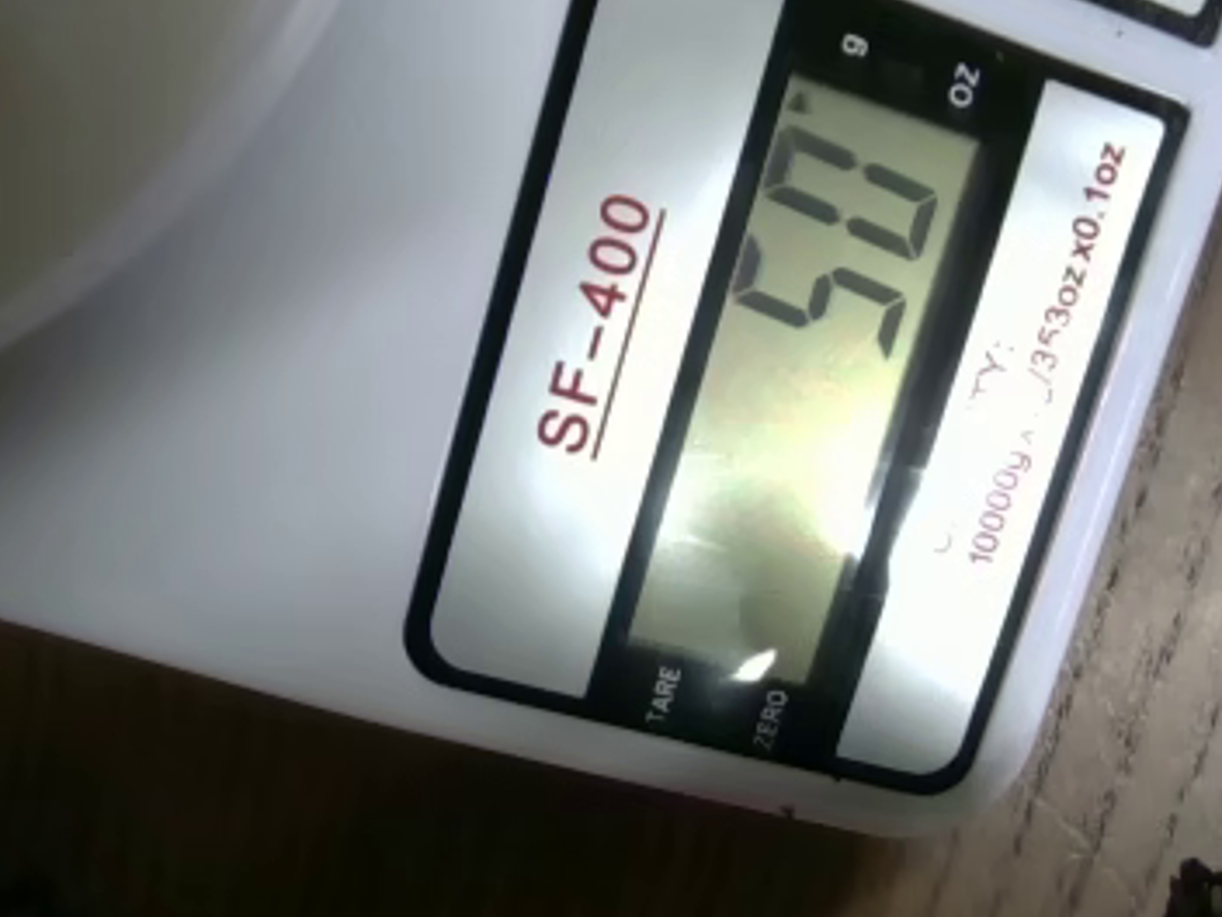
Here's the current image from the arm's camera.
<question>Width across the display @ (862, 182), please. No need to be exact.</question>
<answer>My estimate is 18 mm.</answer>
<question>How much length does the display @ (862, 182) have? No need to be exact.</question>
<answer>close to 51 mm</answer>
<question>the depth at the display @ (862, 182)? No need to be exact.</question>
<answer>That's 100 mm.</answer>
